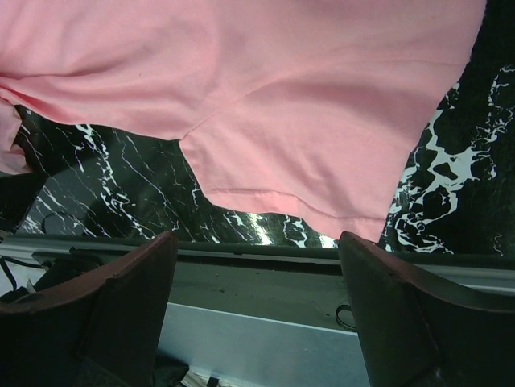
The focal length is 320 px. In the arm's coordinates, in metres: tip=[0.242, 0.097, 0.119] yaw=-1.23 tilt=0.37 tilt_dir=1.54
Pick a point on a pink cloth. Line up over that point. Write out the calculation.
Pink cloth: at (298, 104)
Going straight down, the gripper lands at: (311, 124)
Gap right in the picture ≈ -0.010 m
Gap up in the picture ≈ 0.014 m
Picture right, in the arm's axes = (cos(yaw), sin(yaw)) = (cos(-1.23), sin(-1.23)) = (0.334, -0.942)
Picture up, in the arm's axes = (-sin(yaw), cos(yaw)) = (0.942, 0.334)
Move = gap right × picture right + gap up × picture up = -0.010 × (0.334, -0.942) + 0.014 × (0.942, 0.334) = (0.010, 0.014) m
Target = tip + move = (0.242, 0.097) + (0.010, 0.014) = (0.252, 0.111) m
Length of the move = √(0.010² + 0.014²) = 0.017 m
Already lined up (within 0.02 m)? 0.017 < 0.02, so yes
